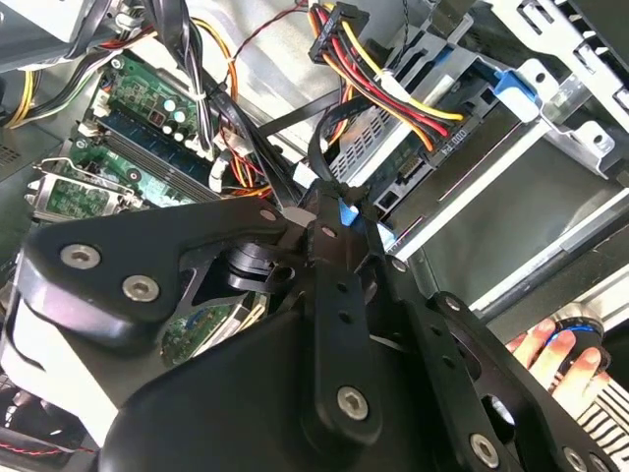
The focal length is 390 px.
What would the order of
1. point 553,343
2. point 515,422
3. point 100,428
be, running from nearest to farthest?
point 100,428 → point 515,422 → point 553,343

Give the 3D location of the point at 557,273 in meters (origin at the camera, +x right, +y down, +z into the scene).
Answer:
(0.103, 0.017, 0.163)

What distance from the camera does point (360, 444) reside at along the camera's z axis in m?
0.058

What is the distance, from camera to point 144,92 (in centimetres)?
27.8

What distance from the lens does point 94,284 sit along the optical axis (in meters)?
0.067

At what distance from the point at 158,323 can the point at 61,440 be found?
29.7 cm

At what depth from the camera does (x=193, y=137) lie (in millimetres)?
287

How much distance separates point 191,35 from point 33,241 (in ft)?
0.579

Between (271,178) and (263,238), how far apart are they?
133 mm

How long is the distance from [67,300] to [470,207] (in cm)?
24.6

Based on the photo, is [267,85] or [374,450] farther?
[267,85]

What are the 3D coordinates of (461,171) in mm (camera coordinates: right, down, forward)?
(62, -26, 161)

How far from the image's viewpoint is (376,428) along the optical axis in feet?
0.200

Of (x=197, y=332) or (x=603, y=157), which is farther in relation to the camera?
(x=197, y=332)

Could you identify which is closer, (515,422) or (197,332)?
(515,422)

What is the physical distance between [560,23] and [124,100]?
270mm

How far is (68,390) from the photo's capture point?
0.068 metres

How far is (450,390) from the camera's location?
0.076m

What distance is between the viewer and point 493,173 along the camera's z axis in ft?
0.523

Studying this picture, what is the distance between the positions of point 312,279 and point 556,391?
388mm

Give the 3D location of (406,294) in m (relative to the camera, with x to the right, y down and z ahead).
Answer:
(0.027, 0.018, 0.114)

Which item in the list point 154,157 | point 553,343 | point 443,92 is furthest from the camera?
point 553,343

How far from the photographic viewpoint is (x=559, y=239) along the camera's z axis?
0.161m
